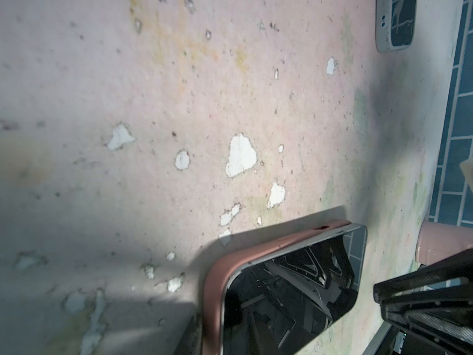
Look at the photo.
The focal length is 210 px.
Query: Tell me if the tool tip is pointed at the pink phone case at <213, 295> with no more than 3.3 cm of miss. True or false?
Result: True
